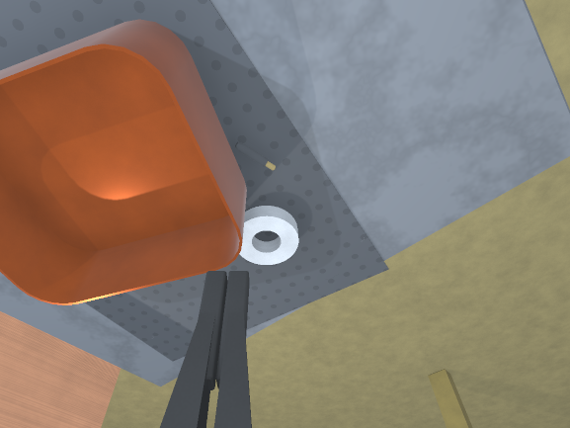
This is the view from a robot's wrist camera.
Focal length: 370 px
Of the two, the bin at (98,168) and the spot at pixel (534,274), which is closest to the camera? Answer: The bin at (98,168) is closest.
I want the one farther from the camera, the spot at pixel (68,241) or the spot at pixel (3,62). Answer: Looks like the spot at pixel (68,241).
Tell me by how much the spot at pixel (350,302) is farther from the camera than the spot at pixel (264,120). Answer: About 109.6 centimeters further away.
